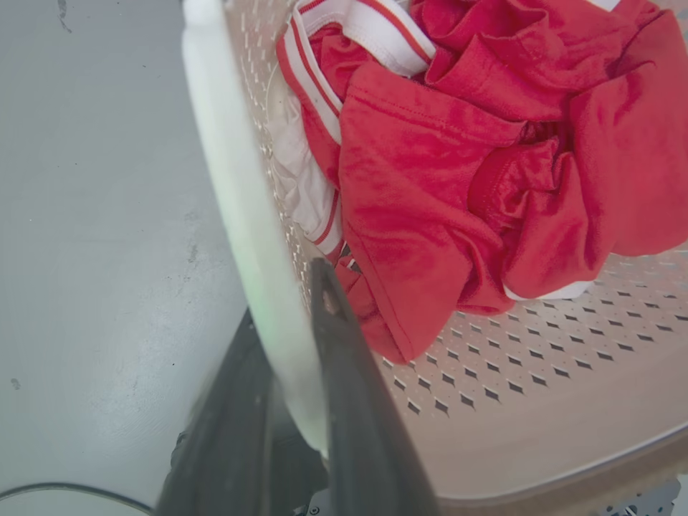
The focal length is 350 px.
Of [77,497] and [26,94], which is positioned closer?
[26,94]

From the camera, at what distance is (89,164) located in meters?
0.343

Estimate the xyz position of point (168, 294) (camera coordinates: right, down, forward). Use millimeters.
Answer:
(-196, 41, 377)

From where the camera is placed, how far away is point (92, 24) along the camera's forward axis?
12.71 inches

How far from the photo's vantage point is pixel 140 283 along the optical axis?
1.212 ft

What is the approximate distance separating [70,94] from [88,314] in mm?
239

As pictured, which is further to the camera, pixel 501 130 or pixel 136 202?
pixel 136 202

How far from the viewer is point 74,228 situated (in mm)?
348

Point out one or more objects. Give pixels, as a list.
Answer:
- smooth white loop handle [230,142]

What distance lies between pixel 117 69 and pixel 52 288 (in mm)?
248

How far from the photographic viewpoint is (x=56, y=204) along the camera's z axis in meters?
0.342

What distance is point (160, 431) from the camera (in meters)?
0.399

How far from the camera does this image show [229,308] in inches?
15.38

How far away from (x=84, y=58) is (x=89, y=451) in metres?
0.447

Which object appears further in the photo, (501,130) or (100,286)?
(100,286)

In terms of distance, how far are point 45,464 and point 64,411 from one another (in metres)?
0.075

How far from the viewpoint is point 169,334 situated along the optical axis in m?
0.382

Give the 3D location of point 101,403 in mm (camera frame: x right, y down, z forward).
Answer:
(-281, 170, 380)
